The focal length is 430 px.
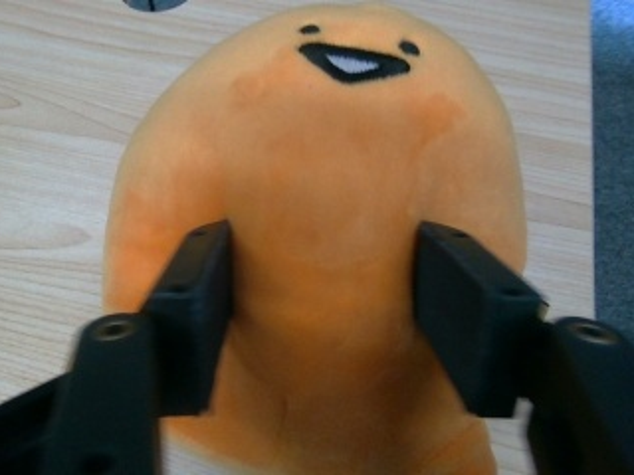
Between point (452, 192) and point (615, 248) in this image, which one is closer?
point (452, 192)

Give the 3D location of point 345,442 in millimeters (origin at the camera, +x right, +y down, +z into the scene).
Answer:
(7, 51, 107)

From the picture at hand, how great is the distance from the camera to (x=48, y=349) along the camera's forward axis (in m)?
0.17

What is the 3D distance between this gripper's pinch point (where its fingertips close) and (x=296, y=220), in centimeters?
1.9

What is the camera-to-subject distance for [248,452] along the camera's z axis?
11.4 cm

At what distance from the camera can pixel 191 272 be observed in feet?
0.25

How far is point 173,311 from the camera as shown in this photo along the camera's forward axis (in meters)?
0.07

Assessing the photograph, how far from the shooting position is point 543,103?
0.759ft

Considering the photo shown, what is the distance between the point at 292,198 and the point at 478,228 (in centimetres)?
4.8

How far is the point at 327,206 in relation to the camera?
97 millimetres

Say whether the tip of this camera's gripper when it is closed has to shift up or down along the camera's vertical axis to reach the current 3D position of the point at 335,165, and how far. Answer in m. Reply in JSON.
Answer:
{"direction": "up", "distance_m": 0.023}

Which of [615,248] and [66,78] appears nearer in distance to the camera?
[66,78]

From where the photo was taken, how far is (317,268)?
0.10 metres

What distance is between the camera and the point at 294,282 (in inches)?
3.88

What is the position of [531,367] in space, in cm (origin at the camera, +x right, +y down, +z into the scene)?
(3.5, 2.1, 7.3)

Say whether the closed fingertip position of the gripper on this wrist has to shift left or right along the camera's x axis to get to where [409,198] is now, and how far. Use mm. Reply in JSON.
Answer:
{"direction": "right", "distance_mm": 22}

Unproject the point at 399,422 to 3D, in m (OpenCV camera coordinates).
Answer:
(0.020, 0.045, 0.106)

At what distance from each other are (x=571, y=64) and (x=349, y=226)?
213 millimetres

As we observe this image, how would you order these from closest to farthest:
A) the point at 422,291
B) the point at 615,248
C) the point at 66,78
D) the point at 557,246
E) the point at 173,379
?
the point at 173,379 → the point at 422,291 → the point at 557,246 → the point at 66,78 → the point at 615,248

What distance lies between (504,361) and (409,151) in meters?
0.05

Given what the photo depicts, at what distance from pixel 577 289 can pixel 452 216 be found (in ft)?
0.40

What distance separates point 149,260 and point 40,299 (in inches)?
4.30

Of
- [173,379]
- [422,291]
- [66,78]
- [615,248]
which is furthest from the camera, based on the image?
[615,248]

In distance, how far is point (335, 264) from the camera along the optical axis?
9.8 cm

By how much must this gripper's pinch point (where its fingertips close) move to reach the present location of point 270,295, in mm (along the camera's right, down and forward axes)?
(-10, 7, -13)

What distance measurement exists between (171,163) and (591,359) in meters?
0.09
